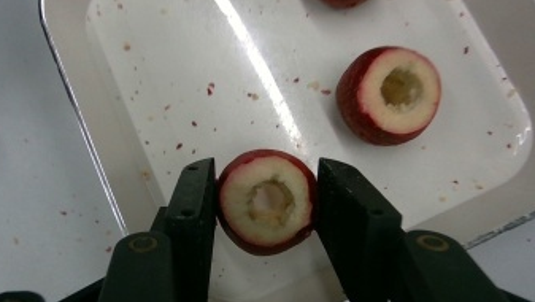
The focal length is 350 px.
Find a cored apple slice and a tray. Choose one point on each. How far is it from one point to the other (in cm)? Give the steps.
Cored apple slice: pixel (267, 180), depth ≈ 8.2 cm
Tray: pixel (203, 59), depth ≈ 12.9 cm
Gap in the image plane ≈ 4.7 cm
Depth gap = 12.9 − 8.2 = 4.7 cm
Distance = √(gap in the image plane² + depth gap²) = √(4.7² + 4.7²) = 6.6 cm
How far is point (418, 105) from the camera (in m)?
0.104
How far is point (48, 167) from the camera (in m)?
0.130
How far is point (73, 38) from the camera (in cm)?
12.6
